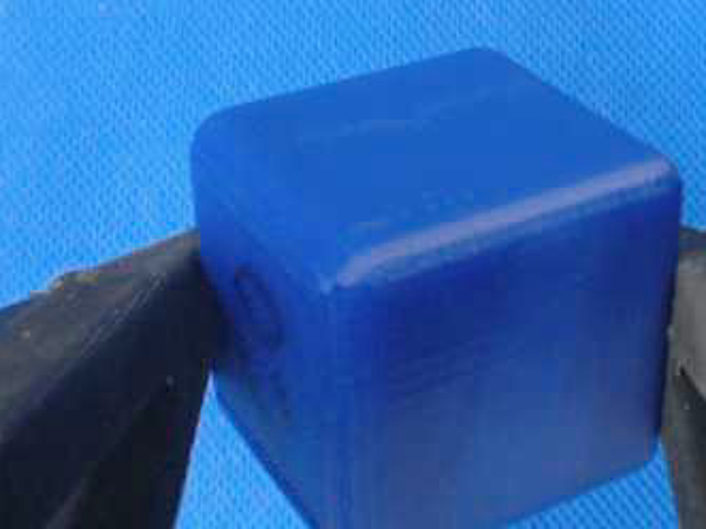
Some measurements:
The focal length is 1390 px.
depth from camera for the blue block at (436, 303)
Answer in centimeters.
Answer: 12 cm
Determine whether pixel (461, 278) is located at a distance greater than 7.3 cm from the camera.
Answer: yes
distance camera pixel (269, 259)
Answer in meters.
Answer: 0.13 m
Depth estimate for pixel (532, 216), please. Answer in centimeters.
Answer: 13 cm
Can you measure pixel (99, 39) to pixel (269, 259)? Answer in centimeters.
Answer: 10 cm
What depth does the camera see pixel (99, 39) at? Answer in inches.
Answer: 8 in
